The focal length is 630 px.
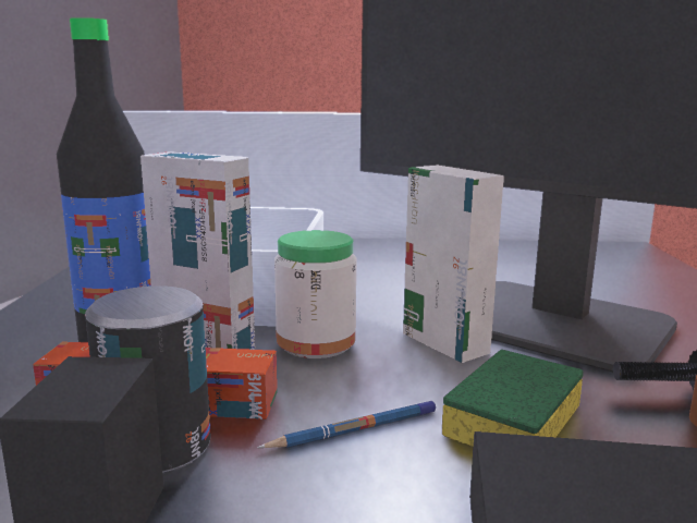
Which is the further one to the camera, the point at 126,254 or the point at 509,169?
the point at 509,169

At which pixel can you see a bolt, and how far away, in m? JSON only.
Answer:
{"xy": [658, 371], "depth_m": 0.520}

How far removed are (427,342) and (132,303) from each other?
308mm

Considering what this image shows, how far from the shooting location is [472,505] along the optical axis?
0.374 metres

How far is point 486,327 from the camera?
1.940 feet

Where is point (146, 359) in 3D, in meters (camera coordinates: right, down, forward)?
(-0.120, 0.058, 0.374)

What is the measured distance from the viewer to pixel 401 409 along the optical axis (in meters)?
0.484

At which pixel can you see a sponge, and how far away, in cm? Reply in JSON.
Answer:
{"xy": [512, 398], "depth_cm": 45.3}

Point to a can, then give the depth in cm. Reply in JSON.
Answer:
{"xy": [173, 354], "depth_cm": 39.4}

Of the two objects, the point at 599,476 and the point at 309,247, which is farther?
the point at 309,247

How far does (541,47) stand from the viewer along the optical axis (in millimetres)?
623

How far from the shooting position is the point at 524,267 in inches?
35.08

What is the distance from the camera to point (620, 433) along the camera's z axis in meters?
0.469

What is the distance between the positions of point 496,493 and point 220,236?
12.47 inches

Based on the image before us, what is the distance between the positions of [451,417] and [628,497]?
0.489 ft

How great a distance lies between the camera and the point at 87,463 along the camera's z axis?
12.25 inches

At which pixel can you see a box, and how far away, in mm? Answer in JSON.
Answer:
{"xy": [451, 259], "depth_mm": 574}

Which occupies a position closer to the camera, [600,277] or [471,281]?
[471,281]

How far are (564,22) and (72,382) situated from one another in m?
0.534

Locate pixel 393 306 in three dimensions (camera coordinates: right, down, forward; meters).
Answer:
(0.053, 0.053, 0.730)

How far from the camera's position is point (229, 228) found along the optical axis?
53.6 centimetres
